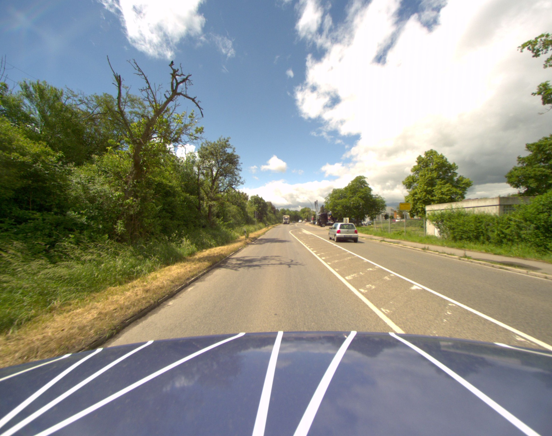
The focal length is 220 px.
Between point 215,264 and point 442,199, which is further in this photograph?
point 442,199

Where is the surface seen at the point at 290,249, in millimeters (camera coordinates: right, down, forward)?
(882, 1869, 12807)

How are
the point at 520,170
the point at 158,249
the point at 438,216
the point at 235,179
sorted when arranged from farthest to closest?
the point at 520,170 > the point at 235,179 > the point at 438,216 > the point at 158,249

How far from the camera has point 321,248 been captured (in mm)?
12520

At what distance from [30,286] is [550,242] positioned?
16641 millimetres

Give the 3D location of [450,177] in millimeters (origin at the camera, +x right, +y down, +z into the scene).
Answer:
(24398, -5629, 29710)

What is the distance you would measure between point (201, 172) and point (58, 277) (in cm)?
1584

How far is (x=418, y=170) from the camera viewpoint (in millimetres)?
34139

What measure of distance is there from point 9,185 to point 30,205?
101 centimetres

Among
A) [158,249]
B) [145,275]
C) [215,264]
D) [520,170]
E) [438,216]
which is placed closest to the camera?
[145,275]

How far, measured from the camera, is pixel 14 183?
20.9 feet

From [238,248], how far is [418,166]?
33085 mm

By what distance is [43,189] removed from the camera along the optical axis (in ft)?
22.7

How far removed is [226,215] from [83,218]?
65.2 feet

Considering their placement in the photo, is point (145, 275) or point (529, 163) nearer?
point (145, 275)

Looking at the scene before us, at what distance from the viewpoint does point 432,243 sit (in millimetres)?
13717

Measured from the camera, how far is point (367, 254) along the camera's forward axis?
10.6 meters

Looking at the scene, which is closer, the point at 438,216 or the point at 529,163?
the point at 438,216

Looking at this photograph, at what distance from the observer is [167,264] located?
8476 millimetres

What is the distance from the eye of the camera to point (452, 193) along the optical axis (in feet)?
91.9

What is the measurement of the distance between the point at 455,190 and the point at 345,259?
28264mm

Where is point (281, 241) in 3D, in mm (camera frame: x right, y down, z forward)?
(442, 1944, 17589)

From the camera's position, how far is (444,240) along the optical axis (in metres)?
14.0
